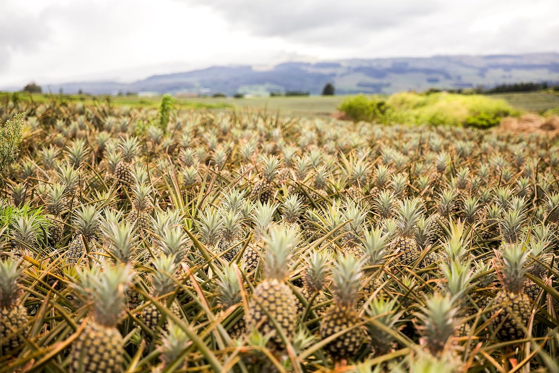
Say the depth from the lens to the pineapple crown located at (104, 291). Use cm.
88.8 centimetres.
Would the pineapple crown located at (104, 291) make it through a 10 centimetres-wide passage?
no
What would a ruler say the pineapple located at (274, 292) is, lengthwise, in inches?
I make the pineapple located at (274, 292) about 12.0 inches.
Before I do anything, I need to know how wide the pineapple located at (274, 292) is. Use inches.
Just about 4.0 inches.
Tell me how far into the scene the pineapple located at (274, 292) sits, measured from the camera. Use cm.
Roughly 95.9 centimetres from the viewpoint.
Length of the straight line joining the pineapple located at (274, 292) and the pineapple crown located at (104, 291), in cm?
roughly 41.0 centimetres
